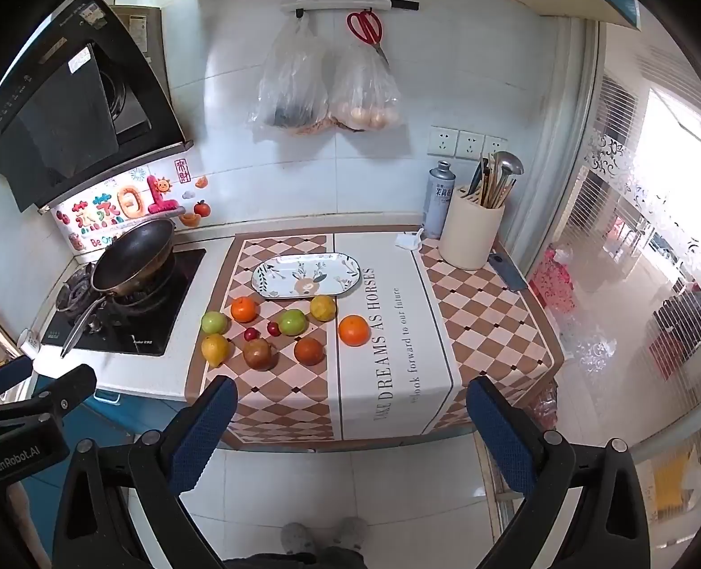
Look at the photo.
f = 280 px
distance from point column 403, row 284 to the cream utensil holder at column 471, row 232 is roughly 0.226 metres
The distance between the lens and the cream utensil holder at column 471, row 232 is 0.658 metres.
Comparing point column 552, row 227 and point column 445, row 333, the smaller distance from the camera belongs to point column 445, row 333.
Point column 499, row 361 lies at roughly 0.530 metres from the camera.
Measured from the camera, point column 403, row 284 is 0.700 metres away.
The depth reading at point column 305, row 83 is 0.484 metres.
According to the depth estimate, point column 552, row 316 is 0.709 metres from the camera.
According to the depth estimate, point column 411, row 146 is 0.709 metres from the camera.
